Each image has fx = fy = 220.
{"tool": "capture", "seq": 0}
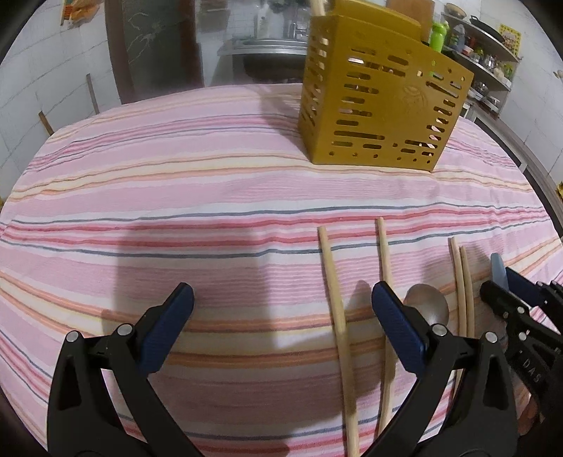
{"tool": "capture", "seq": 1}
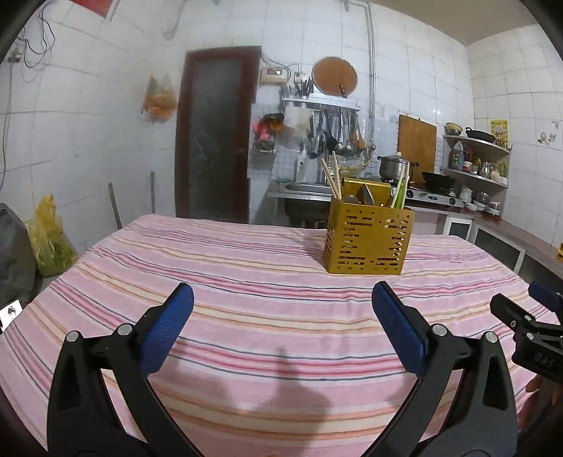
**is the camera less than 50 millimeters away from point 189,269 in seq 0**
nope

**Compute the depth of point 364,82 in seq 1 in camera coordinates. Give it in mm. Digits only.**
1402

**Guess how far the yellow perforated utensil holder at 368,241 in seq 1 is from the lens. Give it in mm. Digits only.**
357

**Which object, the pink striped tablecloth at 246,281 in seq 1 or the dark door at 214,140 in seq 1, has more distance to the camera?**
dark door

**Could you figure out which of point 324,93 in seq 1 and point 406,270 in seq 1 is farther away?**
point 324,93 in seq 1

